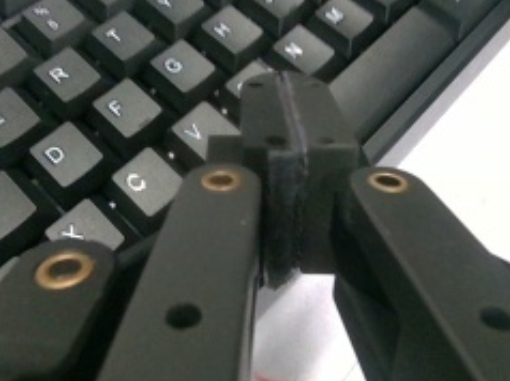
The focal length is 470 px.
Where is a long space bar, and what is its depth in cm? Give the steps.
Pixel: (378, 82)
Edge pixels: (368, 50), (410, 92)
Size in the image = sqrt((410 - 368)**2 + (92 - 50)**2) = 59 px
Actual size ~ 1.7 cm
Depth = focal length * actual size / size in the image = 470 * 1.7 / 59 = 13.5 cm
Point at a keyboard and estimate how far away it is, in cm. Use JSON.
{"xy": [7, 118], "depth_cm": 11.5}
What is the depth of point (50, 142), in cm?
11.2
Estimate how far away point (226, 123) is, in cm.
11.8
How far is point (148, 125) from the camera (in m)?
0.117
